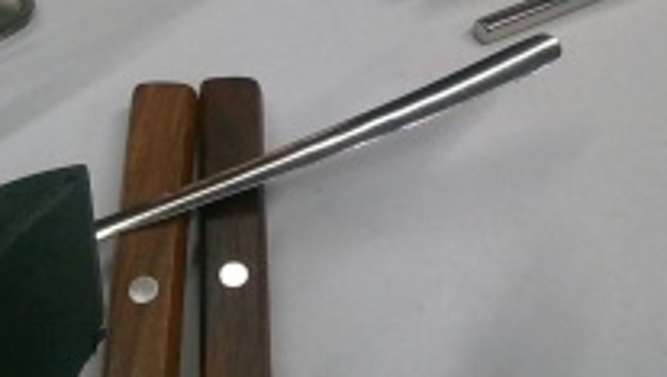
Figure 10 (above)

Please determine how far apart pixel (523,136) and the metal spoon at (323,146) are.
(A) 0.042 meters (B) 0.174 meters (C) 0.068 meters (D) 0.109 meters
C
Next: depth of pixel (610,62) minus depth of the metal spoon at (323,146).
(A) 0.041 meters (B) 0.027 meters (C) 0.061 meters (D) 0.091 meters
C
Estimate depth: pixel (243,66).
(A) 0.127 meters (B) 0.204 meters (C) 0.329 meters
B
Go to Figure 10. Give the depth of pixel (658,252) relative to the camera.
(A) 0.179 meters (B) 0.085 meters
A
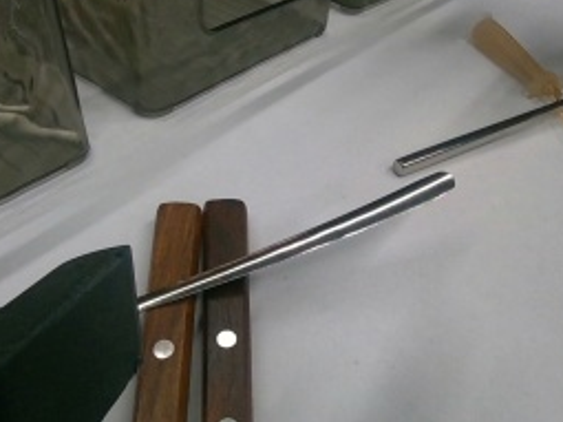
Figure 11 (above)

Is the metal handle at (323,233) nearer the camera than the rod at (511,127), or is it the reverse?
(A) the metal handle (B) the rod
A
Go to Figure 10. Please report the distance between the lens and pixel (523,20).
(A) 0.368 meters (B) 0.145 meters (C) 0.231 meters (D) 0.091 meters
C
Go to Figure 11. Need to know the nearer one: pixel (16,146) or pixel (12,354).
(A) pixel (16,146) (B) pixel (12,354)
B
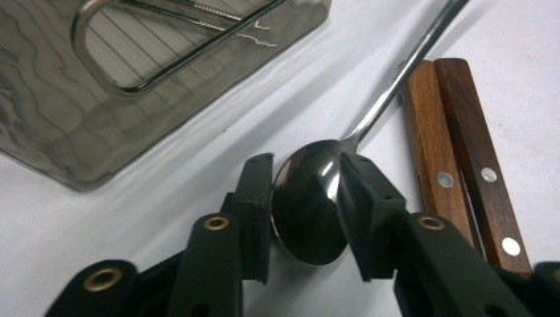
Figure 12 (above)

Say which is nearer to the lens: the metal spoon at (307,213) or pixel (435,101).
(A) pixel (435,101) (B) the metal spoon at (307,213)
B
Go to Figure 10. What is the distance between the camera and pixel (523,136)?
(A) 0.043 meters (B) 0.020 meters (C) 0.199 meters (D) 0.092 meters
C
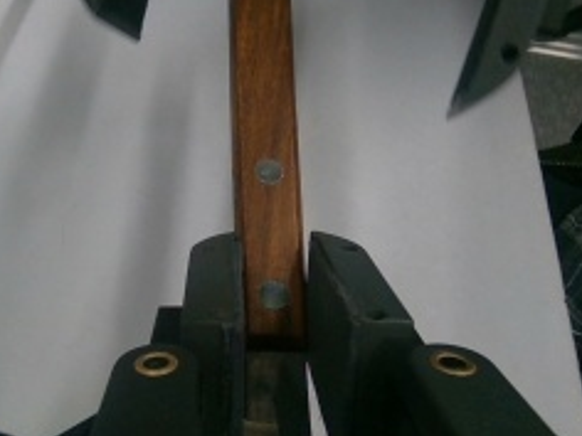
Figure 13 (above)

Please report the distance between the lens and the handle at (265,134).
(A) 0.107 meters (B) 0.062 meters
A
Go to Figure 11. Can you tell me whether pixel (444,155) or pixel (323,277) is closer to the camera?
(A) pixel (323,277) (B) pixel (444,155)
A
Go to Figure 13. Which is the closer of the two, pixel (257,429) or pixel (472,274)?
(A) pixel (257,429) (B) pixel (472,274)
A
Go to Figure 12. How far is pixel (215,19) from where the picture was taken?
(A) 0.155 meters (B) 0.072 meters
A
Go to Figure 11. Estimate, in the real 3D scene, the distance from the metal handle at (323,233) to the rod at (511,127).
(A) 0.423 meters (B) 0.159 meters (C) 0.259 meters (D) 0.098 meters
B
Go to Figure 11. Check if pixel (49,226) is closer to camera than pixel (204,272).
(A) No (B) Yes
A
